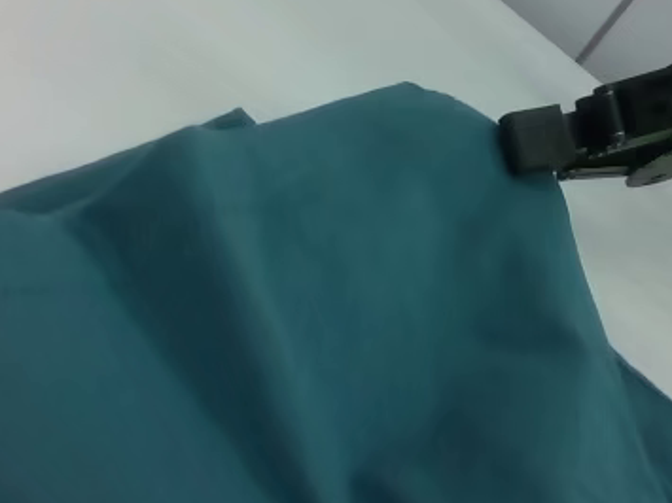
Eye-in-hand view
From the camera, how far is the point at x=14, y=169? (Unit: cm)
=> Close to 31.1 cm.
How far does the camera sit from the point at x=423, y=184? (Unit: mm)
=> I'd say 387 mm.
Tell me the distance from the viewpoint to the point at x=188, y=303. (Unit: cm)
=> 29.0 cm, roughly.
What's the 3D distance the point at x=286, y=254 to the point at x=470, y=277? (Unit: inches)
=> Somewhere around 2.9 in.
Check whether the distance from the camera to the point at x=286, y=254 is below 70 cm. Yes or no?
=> Yes.
